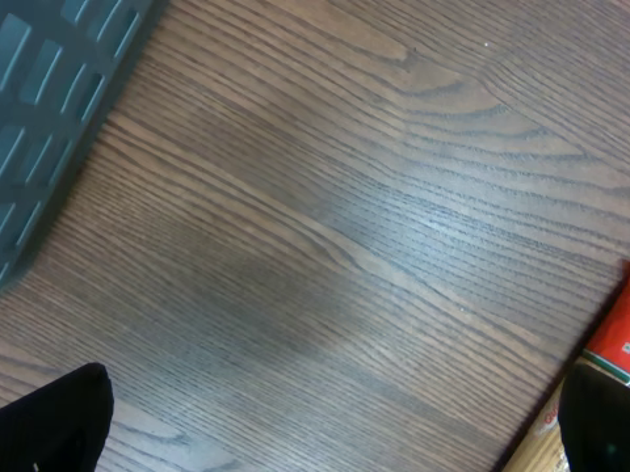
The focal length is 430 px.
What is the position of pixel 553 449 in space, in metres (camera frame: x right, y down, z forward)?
(0.148, 0.132, 0.256)

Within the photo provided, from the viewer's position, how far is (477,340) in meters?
0.28

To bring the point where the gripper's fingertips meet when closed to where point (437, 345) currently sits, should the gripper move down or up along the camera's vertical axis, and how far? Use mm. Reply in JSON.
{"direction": "down", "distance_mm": 38}

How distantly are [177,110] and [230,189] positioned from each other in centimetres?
5.8

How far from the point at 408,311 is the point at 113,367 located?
19.3cm

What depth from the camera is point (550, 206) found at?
0.888ft

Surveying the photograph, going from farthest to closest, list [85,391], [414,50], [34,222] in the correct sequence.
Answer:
[414,50] → [34,222] → [85,391]

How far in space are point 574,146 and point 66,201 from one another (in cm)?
32.5

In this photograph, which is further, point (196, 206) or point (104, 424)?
point (196, 206)

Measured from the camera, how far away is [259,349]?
27.6 centimetres

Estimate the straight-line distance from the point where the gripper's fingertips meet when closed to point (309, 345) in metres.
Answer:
0.18

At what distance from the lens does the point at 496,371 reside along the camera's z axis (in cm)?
27.7

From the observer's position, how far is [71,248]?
0.892ft

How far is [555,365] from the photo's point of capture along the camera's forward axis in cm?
27.6

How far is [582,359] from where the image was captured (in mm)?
264

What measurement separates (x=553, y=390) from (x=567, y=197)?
0.423ft

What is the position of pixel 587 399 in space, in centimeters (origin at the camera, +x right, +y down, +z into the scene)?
(5.3, 3.2, 8.0)

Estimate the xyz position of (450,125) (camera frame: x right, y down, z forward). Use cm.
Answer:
(8.6, -7.1, 26.8)

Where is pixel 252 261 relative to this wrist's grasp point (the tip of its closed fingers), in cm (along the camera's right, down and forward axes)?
(-4.2, -1.8, 17.8)

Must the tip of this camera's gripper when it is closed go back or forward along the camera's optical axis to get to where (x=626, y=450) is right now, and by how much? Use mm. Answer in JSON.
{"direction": "back", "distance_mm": 25}

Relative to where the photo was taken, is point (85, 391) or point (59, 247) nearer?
point (85, 391)

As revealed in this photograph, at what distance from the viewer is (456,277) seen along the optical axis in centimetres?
27.3

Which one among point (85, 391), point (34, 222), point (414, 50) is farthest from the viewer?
point (414, 50)

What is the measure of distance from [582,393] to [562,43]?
262 mm

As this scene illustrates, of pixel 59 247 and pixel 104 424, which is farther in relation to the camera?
pixel 59 247

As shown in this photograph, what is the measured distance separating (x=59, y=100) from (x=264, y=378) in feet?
0.63

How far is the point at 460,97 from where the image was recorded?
26.7 centimetres
